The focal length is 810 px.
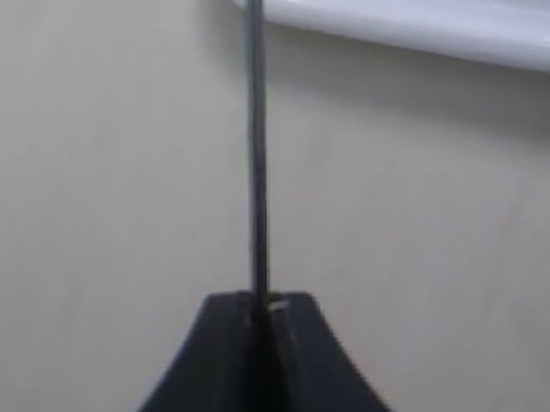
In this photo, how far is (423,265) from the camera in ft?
0.682

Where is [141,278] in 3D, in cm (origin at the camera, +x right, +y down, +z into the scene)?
(-3.9, 2.1, 23.7)

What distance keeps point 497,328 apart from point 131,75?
0.437 ft

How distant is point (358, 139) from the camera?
0.726 ft

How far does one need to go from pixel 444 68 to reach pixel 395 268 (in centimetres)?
5.5

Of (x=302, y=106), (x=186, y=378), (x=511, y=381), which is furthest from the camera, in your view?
(x=302, y=106)

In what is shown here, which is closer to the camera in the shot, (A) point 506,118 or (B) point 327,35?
(A) point 506,118

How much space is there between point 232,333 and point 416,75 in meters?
0.134

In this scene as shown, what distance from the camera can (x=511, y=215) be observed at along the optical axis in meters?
0.202

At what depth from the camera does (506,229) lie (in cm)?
20.2

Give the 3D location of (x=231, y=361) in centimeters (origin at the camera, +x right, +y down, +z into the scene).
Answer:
(-0.5, 1.8, 9.6)

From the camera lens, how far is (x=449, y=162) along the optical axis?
0.691 ft

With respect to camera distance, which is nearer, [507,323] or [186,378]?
[186,378]

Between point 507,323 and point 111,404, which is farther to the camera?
point 111,404

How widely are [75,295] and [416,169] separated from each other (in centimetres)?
10.7

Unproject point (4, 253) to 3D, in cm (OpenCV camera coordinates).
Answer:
(-8.5, 1.5, 25.8)

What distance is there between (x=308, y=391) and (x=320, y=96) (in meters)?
0.148

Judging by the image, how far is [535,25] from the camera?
20.5 centimetres

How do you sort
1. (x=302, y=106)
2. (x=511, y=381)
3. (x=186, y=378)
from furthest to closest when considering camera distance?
(x=302, y=106), (x=511, y=381), (x=186, y=378)

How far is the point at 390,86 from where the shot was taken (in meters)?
0.221

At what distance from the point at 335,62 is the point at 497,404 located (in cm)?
9.9

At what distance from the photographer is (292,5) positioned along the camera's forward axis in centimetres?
22.8

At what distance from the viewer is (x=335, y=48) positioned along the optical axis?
0.753ft
